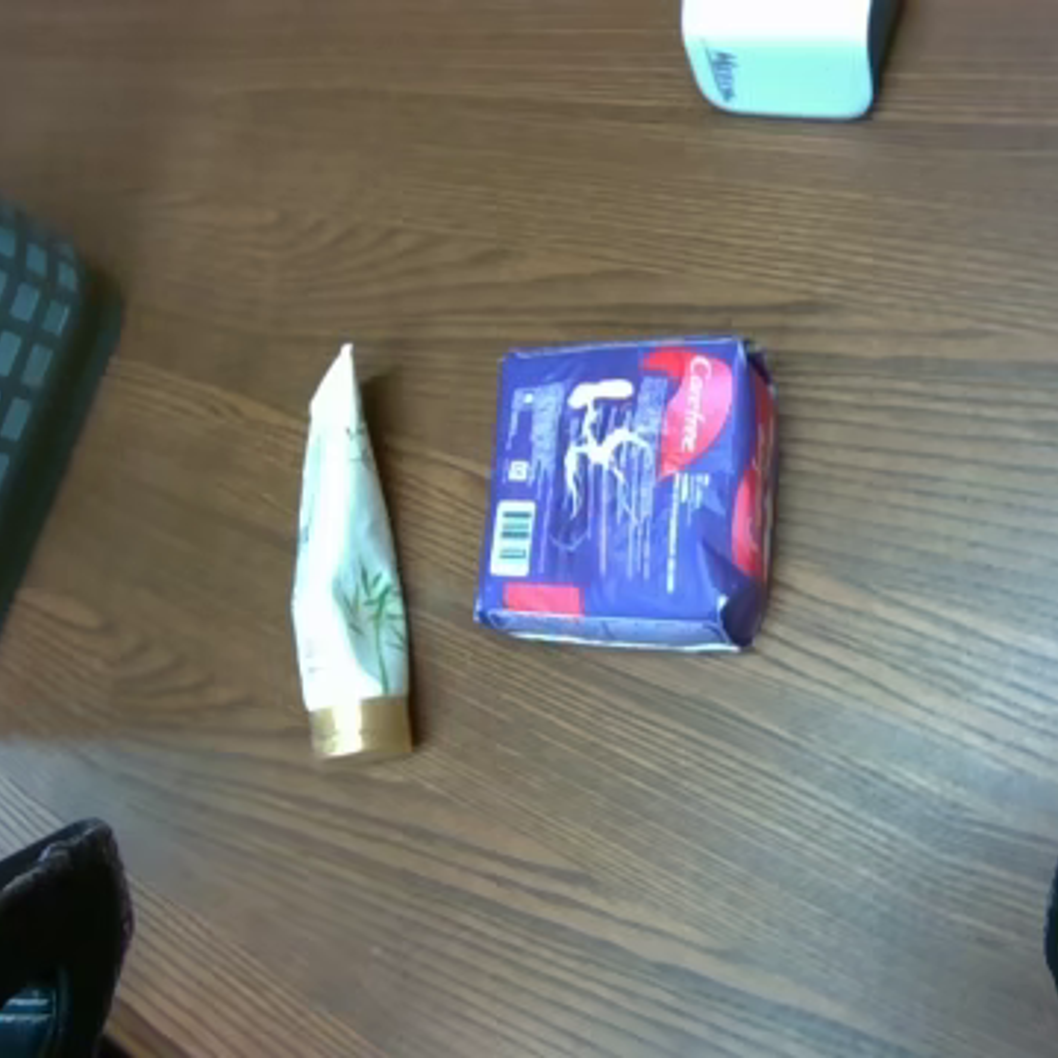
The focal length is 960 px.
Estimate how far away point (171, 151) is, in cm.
68.2
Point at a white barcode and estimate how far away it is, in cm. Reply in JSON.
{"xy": [515, 512], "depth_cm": 42.4}
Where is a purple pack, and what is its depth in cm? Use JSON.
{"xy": [633, 436], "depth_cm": 40.0}
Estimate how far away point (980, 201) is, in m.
0.423
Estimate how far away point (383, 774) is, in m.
0.490
